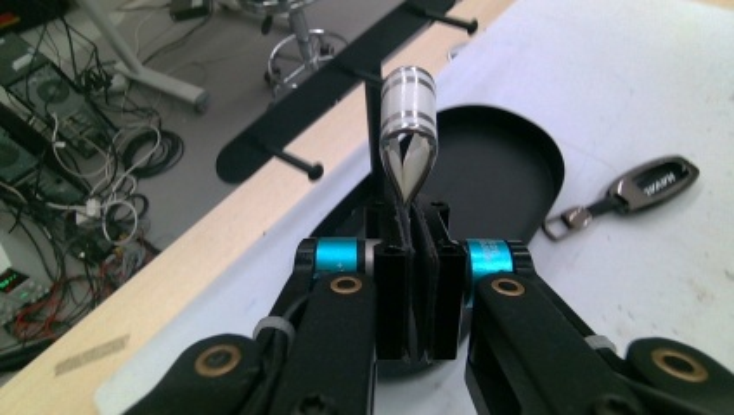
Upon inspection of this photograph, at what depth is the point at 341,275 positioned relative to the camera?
0.247ft

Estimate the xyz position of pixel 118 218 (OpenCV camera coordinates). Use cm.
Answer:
(-80.4, 3.5, 120.6)

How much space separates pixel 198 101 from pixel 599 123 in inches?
54.04

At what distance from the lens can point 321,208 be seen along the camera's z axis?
1.266 feet

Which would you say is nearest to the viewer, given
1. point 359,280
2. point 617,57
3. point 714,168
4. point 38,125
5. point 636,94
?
point 359,280

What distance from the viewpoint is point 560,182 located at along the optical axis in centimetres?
34.7

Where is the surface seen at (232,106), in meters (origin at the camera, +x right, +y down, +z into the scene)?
(-0.521, -0.393, 1.452)

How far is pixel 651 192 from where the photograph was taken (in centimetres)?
33.3

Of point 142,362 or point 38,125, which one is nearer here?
point 142,362

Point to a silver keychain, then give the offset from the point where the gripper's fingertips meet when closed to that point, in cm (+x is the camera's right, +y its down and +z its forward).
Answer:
[644,187], offset (24.1, -2.6, 22.3)

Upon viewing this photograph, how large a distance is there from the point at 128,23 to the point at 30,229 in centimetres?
122.5

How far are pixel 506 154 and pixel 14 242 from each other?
1388mm

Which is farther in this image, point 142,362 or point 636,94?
point 636,94

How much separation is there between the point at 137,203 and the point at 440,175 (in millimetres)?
1195

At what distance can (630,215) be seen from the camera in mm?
342

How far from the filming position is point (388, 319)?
8.2 cm

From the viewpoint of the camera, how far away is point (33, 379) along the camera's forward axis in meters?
0.34

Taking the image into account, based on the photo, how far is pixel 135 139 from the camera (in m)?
1.39
